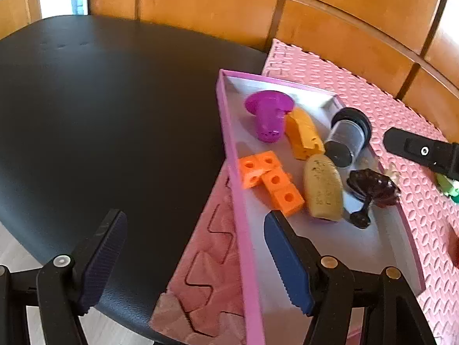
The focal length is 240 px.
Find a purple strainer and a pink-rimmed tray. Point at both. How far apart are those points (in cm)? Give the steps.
Purple strainer: at (268, 115), depth ≈ 23.9 cm
Pink-rimmed tray: at (237, 188), depth ≈ 17.9 cm
Difference in the image plane ≈ 7.8 cm
Depth difference = 23.9 - 17.9 = 6.0 cm
Distance = sqrt(difference in the image plane^2 + depth difference^2) = sqrt(7.8^2 + 6.0^2) = 9.8 cm
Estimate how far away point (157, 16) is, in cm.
59.3
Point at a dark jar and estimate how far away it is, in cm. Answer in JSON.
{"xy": [348, 137], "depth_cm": 21.9}
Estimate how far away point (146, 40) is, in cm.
49.5
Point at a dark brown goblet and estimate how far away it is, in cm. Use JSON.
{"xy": [372, 188], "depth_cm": 17.7}
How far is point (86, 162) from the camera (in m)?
0.247
